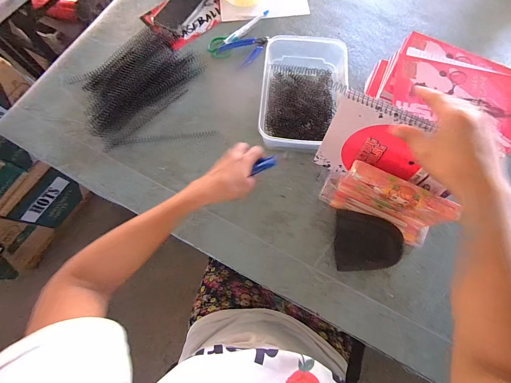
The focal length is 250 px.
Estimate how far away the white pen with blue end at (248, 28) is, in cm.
59.5
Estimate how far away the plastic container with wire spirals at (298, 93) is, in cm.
49.5
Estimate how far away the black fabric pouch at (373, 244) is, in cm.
42.3
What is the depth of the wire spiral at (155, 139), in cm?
50.6
